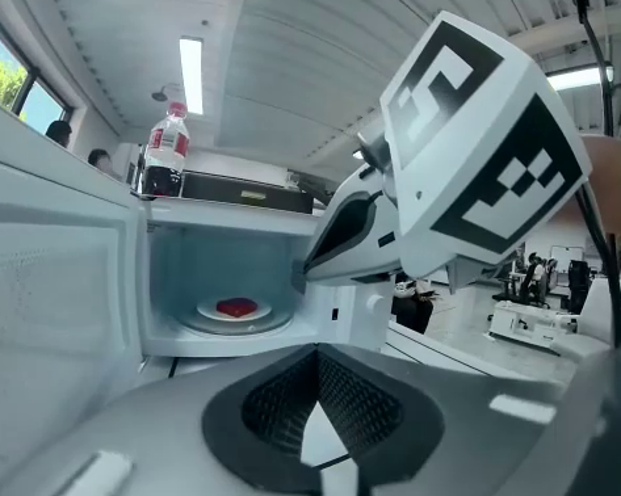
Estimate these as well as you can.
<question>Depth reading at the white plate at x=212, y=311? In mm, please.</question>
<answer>341 mm</answer>
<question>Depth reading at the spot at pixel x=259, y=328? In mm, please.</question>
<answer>313 mm</answer>
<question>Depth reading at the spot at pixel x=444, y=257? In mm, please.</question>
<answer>77 mm</answer>
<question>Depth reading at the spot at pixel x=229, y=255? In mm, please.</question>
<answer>523 mm</answer>
